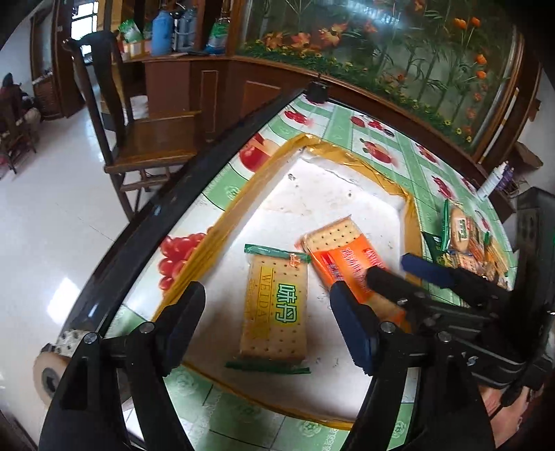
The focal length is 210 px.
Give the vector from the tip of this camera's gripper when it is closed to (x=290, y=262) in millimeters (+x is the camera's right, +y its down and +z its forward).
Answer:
(19, -6, 42)

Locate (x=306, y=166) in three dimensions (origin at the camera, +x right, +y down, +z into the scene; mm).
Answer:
(55, -85, 287)

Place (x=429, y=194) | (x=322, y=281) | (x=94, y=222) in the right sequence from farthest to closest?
1. (x=94, y=222)
2. (x=429, y=194)
3. (x=322, y=281)

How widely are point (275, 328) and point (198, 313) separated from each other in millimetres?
62

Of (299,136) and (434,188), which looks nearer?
(299,136)

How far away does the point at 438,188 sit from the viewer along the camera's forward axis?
0.373 metres

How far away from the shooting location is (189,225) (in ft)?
0.625

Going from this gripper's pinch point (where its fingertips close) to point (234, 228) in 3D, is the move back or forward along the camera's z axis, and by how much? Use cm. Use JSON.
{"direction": "forward", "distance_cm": 5.3}

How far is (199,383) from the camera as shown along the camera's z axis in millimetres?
117

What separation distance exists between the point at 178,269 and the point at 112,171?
2.307 ft

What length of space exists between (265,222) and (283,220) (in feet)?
0.065

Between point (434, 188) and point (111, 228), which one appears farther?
point (111, 228)

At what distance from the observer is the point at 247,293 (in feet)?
0.499

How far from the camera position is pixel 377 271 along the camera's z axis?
13.0 cm

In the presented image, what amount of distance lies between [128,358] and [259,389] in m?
0.109

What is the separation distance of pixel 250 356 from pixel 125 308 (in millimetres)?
105

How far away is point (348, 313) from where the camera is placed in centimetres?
8.7

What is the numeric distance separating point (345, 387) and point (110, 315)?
196 mm

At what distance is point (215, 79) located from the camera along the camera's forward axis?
109.2 centimetres

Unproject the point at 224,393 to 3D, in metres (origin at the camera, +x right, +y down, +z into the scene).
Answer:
(-0.030, 0.118, 0.116)

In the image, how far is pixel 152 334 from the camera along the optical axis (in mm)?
66

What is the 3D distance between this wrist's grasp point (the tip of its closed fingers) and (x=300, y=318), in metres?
0.042

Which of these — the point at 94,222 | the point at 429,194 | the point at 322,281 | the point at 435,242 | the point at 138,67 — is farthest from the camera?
the point at 138,67

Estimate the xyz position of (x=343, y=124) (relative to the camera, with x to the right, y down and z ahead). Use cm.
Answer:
(18.5, -24.9, 44.9)

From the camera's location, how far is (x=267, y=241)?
20.4 centimetres

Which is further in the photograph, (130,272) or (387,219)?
(387,219)

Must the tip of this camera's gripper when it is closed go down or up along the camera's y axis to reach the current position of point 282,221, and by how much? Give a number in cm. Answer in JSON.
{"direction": "up", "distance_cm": 4.1}
